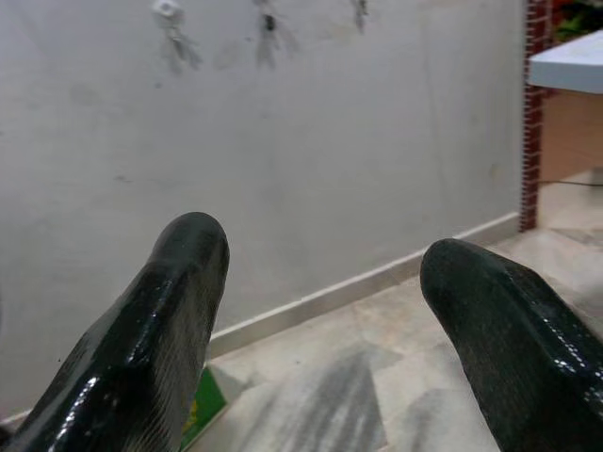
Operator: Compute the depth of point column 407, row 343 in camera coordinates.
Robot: Roughly 44 in.
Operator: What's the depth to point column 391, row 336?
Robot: Maybe 45 in.
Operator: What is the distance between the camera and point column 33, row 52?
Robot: Somewhere near 33 in.
